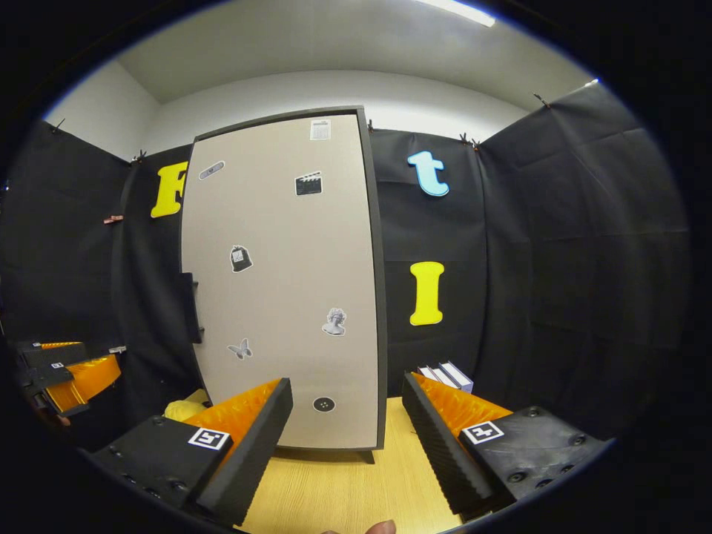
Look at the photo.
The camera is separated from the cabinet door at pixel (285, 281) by 0.377 m.
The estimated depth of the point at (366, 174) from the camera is 0.377 m.
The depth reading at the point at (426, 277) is 1.153 m.
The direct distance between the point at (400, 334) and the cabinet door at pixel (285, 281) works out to 0.916 m.
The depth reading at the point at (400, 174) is 1.134 m.
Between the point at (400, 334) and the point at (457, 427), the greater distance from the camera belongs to the point at (400, 334).
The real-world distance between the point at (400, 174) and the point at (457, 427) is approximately 1.240 m.
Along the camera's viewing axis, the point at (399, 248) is 1.147 m out.
